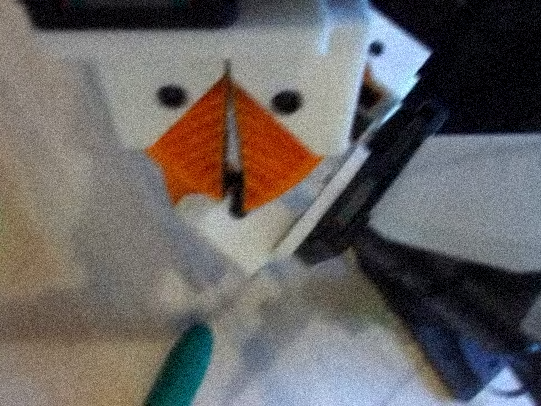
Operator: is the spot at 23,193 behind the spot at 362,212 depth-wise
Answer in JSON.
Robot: {"estimate": true}
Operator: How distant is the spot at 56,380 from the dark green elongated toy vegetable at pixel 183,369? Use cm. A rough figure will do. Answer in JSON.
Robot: {"estimate_cm": 10}
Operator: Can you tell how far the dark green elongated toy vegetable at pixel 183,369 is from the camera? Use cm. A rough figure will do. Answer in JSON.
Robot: {"estimate_cm": 31}
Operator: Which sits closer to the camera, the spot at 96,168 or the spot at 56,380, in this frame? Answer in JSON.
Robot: {"estimate": "spot at 56,380"}
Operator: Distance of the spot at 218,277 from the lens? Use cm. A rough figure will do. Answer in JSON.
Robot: {"estimate_cm": 37}
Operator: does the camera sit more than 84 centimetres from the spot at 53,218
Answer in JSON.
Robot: {"estimate": false}
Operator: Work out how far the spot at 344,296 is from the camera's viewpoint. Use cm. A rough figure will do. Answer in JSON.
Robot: {"estimate_cm": 40}
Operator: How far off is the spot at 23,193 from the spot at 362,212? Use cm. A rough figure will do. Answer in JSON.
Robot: {"estimate_cm": 29}
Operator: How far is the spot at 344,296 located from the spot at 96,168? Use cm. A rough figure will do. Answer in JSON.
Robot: {"estimate_cm": 26}
